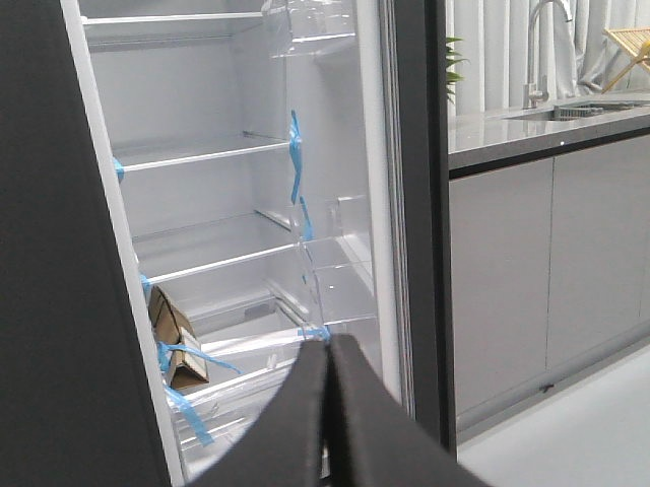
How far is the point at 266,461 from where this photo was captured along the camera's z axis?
0.067 metres

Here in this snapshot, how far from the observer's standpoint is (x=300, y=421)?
78mm

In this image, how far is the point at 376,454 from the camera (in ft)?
0.225

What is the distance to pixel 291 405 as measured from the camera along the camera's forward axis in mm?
83

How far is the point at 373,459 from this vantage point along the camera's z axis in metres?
0.067

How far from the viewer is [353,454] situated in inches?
2.73

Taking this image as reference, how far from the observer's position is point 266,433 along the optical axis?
7.5cm

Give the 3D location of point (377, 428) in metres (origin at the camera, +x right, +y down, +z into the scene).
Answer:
(0.007, 0.030, 0.076)

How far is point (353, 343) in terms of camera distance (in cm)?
10.9

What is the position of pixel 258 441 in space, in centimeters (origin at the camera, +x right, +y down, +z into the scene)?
(-1.0, 3.0, 7.3)

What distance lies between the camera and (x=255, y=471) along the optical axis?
65 millimetres

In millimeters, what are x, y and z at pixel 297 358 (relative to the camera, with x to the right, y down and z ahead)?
(-6, 25, 101)
